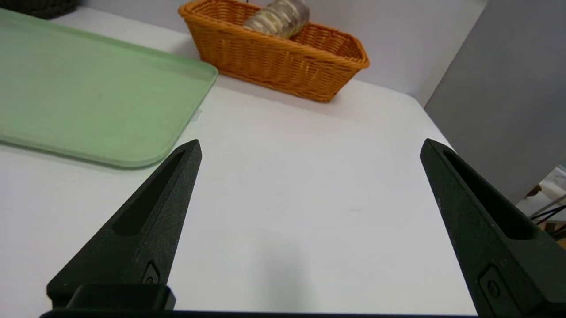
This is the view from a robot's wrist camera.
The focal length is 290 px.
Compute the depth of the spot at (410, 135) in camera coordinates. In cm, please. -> 47.1cm
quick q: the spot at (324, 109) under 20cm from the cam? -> nope
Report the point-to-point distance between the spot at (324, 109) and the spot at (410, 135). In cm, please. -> 14.9cm
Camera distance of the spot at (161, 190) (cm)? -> 9.0cm
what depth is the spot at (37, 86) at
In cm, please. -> 31.8cm
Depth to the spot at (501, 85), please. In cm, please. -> 68.6cm
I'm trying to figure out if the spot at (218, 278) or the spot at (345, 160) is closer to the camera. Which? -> the spot at (218, 278)
